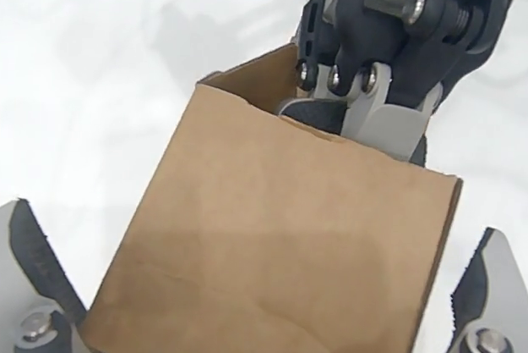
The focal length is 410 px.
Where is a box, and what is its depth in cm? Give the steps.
Pixel: (269, 278)
Edges: (152, 179), (425, 302)
Span in pixels = √((425 - 152)² + (302 - 179)²) = 299 px
Actual span ≈ 7.7 cm
Depth = focal length × actual span / span in pixels = 410 × 7.7 / 299 = 10.6 cm
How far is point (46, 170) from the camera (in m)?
0.192
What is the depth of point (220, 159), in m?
0.110
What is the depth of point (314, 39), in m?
0.135
